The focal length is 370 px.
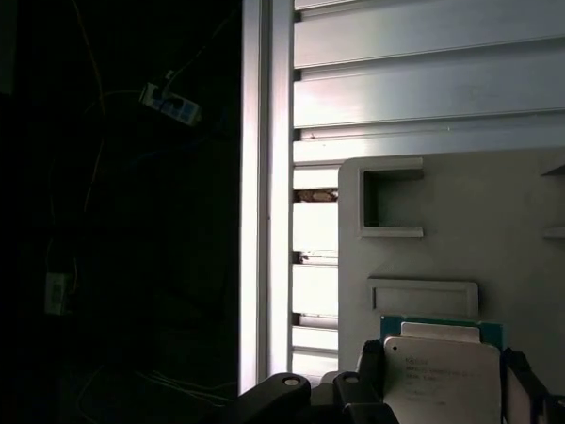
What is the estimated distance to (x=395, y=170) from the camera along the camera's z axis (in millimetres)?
180

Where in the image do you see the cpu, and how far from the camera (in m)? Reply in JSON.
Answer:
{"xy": [441, 378], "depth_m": 0.145}

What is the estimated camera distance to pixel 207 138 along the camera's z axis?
1179 millimetres

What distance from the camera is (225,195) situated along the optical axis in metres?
1.146

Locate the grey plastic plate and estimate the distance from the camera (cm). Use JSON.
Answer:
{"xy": [458, 230], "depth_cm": 18.5}

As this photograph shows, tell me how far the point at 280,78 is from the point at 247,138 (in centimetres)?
4.1

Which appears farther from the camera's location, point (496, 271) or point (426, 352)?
point (496, 271)

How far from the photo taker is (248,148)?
225 mm

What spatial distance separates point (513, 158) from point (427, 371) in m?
0.110

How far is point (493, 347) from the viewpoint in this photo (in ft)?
0.471

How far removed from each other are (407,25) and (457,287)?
14.4 centimetres

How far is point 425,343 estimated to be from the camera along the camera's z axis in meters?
0.152

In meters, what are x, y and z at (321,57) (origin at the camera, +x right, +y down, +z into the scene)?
(0.023, -0.091, 0.222)

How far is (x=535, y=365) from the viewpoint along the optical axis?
0.171 meters

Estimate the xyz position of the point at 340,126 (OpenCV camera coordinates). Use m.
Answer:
(0.034, -0.049, 0.217)

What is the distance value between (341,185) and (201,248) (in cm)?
100.2

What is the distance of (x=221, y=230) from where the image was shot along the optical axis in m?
1.143

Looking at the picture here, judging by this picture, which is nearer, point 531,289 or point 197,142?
point 531,289

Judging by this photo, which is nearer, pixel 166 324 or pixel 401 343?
pixel 401 343
